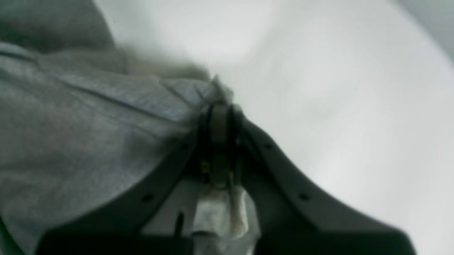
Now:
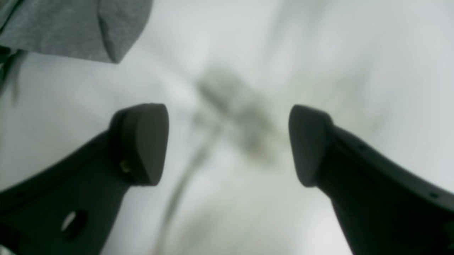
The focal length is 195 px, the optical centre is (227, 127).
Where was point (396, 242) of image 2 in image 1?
on the gripper
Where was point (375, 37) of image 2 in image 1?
[336, 135]
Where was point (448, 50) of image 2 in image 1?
[377, 158]
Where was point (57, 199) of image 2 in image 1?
on the gripper
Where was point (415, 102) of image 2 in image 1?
[351, 188]
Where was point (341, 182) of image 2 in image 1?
on the gripper
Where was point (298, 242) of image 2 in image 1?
out of view
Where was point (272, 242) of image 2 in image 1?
out of view
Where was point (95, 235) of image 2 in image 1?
on the gripper
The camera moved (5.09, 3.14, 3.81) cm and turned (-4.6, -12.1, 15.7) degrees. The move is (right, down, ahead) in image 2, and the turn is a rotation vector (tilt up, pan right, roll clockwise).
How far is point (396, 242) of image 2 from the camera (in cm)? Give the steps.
Same point in image 1: it moves with the camera, so can't triangulate
Depth ~ 5.1 cm
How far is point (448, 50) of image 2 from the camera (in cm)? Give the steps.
Same point in image 1: (377, 158)
Lens distortion: too large to triangulate
Depth ~ 17.6 cm
